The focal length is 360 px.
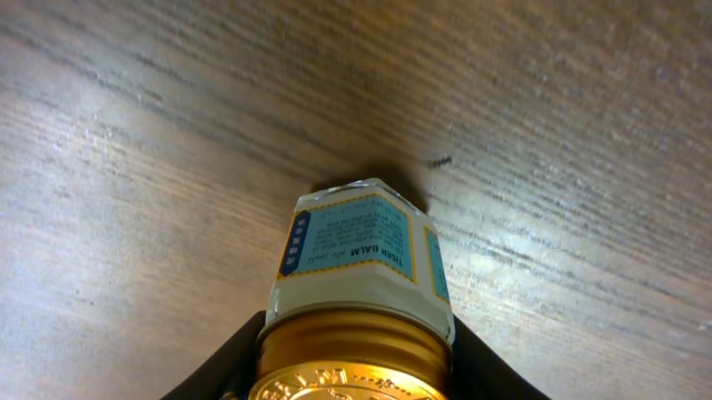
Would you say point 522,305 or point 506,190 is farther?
point 522,305

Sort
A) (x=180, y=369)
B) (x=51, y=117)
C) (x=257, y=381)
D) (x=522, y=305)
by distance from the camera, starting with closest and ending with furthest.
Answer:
(x=257, y=381)
(x=51, y=117)
(x=522, y=305)
(x=180, y=369)

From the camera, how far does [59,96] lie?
0.286 feet

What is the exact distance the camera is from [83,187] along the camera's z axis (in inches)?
4.09

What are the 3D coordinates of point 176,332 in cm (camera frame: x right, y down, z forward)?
(-7.5, 5.4, 14.8)

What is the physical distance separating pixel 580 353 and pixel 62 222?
0.192 meters

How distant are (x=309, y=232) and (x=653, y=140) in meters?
0.085

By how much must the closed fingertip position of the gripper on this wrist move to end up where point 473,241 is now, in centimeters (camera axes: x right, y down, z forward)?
(3.6, -2.1, 1.3)

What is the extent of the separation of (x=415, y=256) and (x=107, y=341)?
15.2 centimetres

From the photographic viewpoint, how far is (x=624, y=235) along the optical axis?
10.4 centimetres

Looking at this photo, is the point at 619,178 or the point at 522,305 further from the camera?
the point at 522,305

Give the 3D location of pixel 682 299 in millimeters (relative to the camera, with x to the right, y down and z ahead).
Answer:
(109, 33, 119)

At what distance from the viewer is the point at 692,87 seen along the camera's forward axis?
0.078 meters

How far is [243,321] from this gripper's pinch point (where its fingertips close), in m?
0.064

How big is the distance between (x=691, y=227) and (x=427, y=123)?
0.083 meters

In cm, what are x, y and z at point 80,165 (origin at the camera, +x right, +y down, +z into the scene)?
(-7.7, -1.0, 9.9)

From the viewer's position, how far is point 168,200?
10.5cm

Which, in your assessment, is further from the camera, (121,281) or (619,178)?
(121,281)

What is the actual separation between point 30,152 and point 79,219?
0.024 meters

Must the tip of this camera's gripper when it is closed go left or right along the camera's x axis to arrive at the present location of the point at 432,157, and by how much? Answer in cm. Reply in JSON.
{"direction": "right", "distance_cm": 2.0}

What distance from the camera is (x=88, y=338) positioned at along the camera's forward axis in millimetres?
154

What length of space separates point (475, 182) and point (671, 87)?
4.6 cm

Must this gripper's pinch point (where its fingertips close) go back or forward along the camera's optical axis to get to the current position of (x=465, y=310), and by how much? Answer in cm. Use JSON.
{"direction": "forward", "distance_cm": 3.4}

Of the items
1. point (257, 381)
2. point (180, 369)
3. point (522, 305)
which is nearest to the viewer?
point (257, 381)

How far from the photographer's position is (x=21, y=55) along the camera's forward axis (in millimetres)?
82

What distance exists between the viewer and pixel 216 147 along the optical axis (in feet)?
0.307

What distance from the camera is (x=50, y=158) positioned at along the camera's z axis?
0.098m
